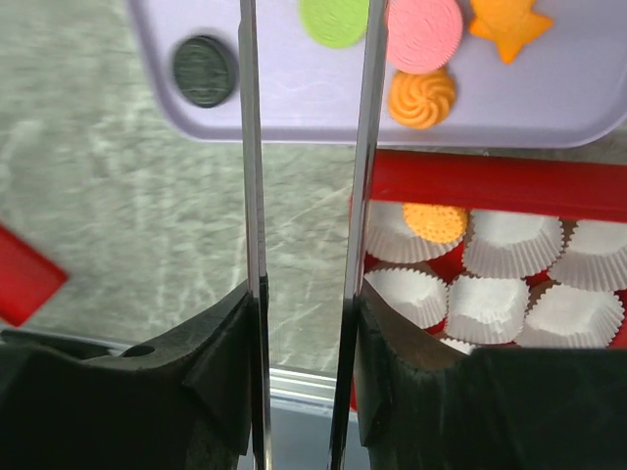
how far is the spot at pixel (38, 290) from the spot at pixel (127, 400) in real life
Answer in inches. Leave out the unit.
22.3
How far back from the lens is the spot at pixel (551, 235) (inches)? Leave out the unit.
10.3
Less than 3 inches from the camera: is that where the spot at pixel (127, 400) is?
Yes.
Compute the depth of the spot at pixel (49, 251) in camera coordinates. Answer in inches. Leave out the unit.
17.6
